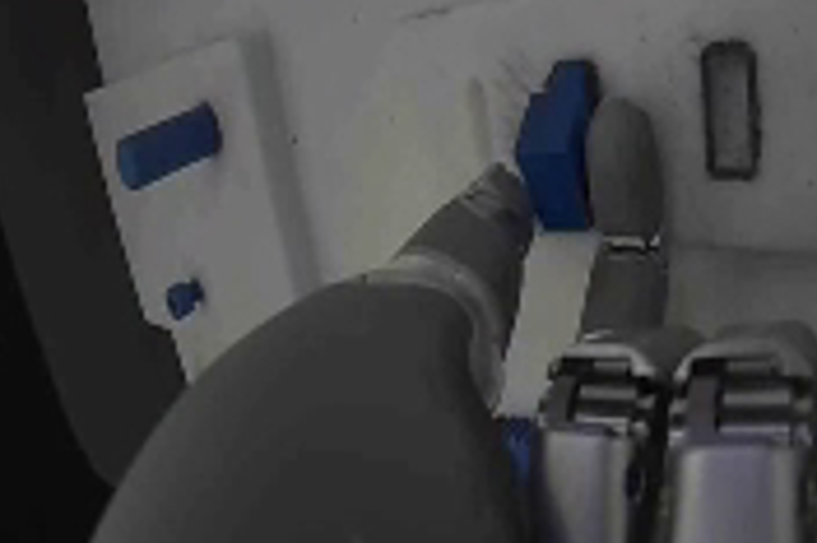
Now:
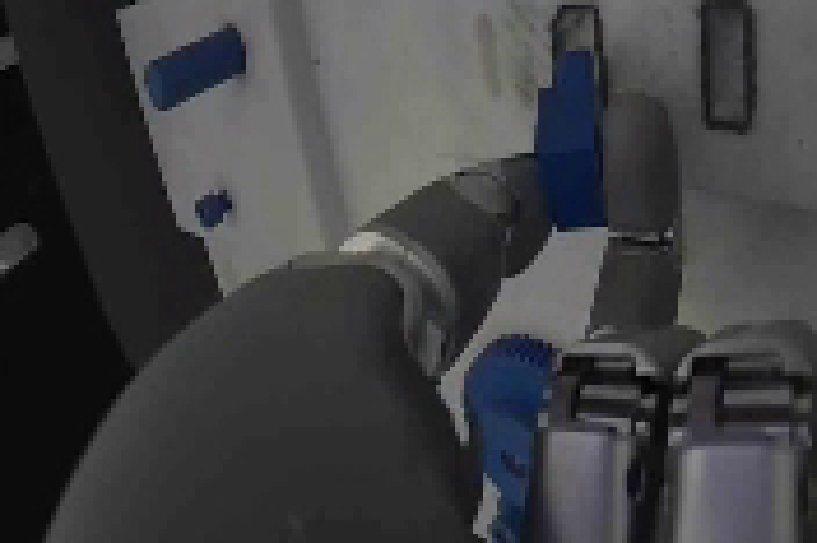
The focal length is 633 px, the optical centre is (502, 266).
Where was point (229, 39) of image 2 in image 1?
[204, 117]
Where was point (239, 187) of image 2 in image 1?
[211, 275]
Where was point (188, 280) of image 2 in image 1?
[153, 379]
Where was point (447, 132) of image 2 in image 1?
[436, 204]
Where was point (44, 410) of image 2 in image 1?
[3, 516]
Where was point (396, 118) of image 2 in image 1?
[379, 194]
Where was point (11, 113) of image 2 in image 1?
out of view
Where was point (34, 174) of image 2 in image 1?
out of view
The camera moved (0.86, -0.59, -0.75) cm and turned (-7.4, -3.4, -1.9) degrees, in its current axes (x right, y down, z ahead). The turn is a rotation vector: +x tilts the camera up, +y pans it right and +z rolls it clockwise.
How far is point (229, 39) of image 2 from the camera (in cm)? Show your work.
In image 1: (204, 117)
Lens distortion: too large to triangulate
Depth ≈ 21.5 cm
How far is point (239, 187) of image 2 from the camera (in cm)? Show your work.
In image 1: (211, 275)
Lens distortion: too large to triangulate
Depth ≈ 26.3 cm
